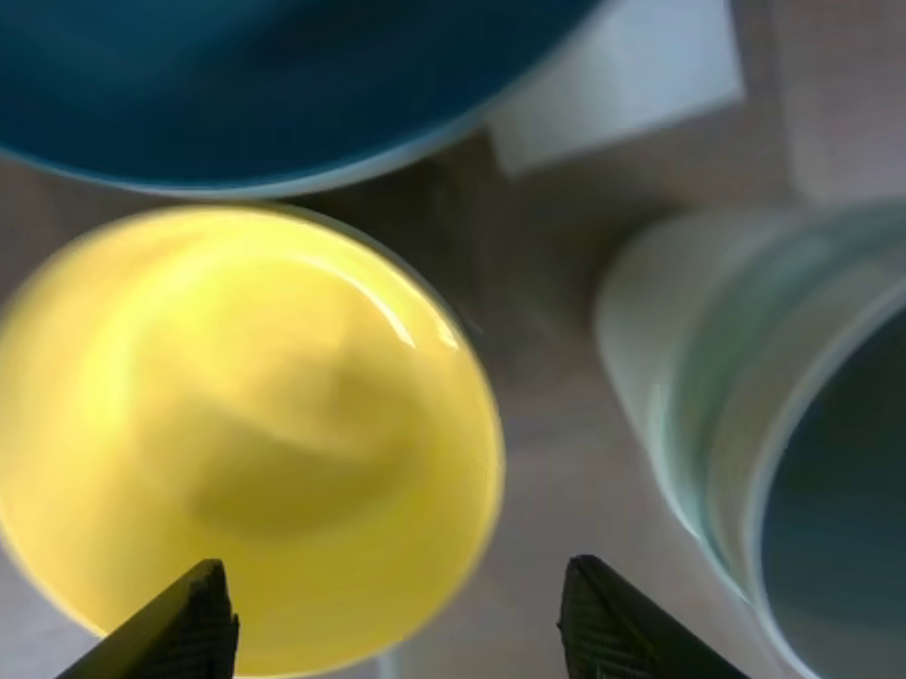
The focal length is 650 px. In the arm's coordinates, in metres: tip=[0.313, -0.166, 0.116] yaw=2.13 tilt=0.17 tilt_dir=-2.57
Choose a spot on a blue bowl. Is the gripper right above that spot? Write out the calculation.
Blue bowl: at (173, 97)
Spot straight below the gripper: (403, 376)
Gap right in the picture ≈ -0.055 m
Gap up in the picture ≈ 0.076 m
Picture right, in the arm's axes = (cos(yaw), sin(yaw)) = (cos(2.13), sin(2.13)) = (-0.531, 0.848)
Picture up, in the arm's axes = (-sin(yaw), cos(yaw)) = (-0.848, -0.531)
Move = gap right × picture right + gap up × picture up = -0.055 × (-0.531, 0.848) + 0.076 × (-0.848, -0.531) = (-0.035, -0.087) m
New position = tip + move = (0.313, -0.166) + (-0.035, -0.087) = (0.278, -0.253) m
Length of the move = √((-0.035)² + (-0.087)²) = 0.094 m
Lined up (within 0.02 m)? 0.094 ≥ 0.02, so no
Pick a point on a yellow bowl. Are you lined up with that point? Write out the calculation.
Yellow bowl: at (231, 409)
Spot straight below the gripper: (403, 376)
Gap right in the picture ≈ -0.054 m
Gap up in the picture ≈ -0.012 m
Picture right, in the arm's axes = (cos(yaw), sin(yaw)) = (cos(2.13), sin(2.13)) = (-0.531, 0.848)
Picture up, in the arm's axes = (-sin(yaw), cos(yaw)) = (-0.848, -0.531)
Move = gap right × picture right + gap up × picture up = -0.054 × (-0.531, 0.848) + (-0.012) × (-0.848, -0.531) = (0.039, -0.039) m
New position = tip + move = (0.313, -0.166) + (0.039, -0.039) = (0.352, -0.205) m
Length of the move = √(0.039² + (-0.039)²) = 0.055 m
Lined up (within 0.02 m)? 0.055 ≥ 0.02, so no
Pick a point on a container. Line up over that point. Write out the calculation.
Container: at (824, 333)
Spot straight below the gripper: (403, 376)
Gap right in the picture ≈ 0.057 m
Gap up in the picture ≈ 0.040 m
Picture right, in the arm's axes = (cos(yaw), sin(yaw)) = (cos(2.13), sin(2.13)) = (-0.531, 0.848)
Picture up, in the arm's axes = (-sin(yaw), cos(yaw)) = (-0.848, -0.531)
Move = gap right × picture right + gap up × picture up = 0.057 × (-0.531, 0.848) + 0.040 × (-0.848, -0.531) = (-0.064, 0.027) m
New position = tip + move = (0.313, -0.166) + (-0.064, 0.027) = (0.249, -0.139) m
Length of the move = √((-0.064)² + 0.027²) = 0.069 m
Lined up before the move (within 0.02 m)? 0.069 ≥ 0.02, so no
